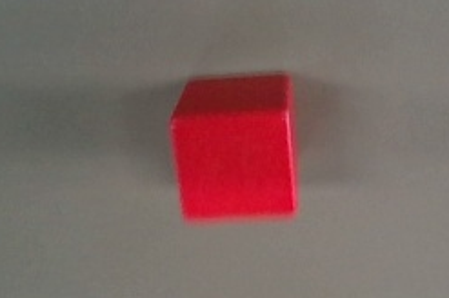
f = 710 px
The span of the red block from edge to edge is two inches.
The z-distance from the camera to the red block is eleven inches.
